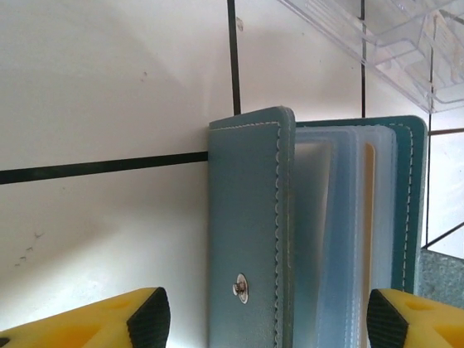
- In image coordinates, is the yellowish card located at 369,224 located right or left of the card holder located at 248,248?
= right
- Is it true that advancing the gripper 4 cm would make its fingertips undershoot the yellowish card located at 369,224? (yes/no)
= no
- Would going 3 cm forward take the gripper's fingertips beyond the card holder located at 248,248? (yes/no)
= yes
